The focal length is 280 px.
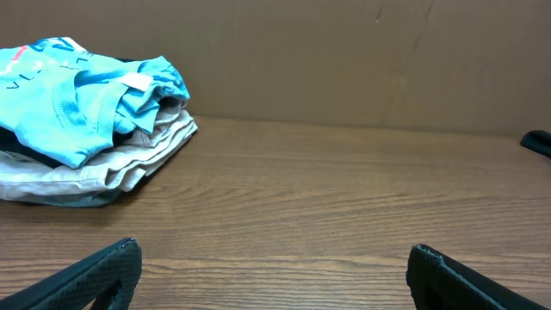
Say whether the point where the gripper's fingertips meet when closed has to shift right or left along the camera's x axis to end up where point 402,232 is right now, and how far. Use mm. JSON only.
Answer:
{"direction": "right", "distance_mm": 166}

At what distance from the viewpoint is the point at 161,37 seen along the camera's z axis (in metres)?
0.512

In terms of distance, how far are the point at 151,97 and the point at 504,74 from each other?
742mm

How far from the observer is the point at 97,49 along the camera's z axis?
0.515 meters

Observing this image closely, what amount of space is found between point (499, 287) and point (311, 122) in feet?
1.942

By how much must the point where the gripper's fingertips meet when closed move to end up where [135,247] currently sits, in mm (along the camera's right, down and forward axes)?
(-47, -3, -2)

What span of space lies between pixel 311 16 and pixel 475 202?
0.425 meters

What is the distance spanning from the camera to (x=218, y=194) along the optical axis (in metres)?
0.389

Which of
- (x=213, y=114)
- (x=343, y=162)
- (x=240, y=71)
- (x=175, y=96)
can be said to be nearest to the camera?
(x=175, y=96)

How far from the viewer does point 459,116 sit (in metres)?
0.683

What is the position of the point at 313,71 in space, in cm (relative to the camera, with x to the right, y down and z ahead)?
(7.6, -17.2, 57.6)

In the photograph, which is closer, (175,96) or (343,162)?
(175,96)

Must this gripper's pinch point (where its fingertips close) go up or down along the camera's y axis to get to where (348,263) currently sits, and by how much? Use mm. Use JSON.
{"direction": "down", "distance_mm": 87}

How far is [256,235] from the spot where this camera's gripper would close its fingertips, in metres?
0.244

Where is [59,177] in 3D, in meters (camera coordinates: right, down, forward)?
(-0.219, 0.023, 0.280)

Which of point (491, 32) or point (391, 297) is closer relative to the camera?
point (391, 297)

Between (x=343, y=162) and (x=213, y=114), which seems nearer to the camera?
(x=343, y=162)

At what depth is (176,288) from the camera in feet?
0.855

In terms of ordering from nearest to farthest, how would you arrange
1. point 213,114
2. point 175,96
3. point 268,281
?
1. point 268,281
2. point 175,96
3. point 213,114

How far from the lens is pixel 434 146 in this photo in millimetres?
618

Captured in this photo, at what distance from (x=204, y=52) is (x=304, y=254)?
41.7 cm

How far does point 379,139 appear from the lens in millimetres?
614

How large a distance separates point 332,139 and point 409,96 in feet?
0.713

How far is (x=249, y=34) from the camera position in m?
0.523

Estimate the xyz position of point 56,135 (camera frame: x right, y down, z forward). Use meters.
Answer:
(-0.226, -0.020, 0.283)

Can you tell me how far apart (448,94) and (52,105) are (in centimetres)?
73.1

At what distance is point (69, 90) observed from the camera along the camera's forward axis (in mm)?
300
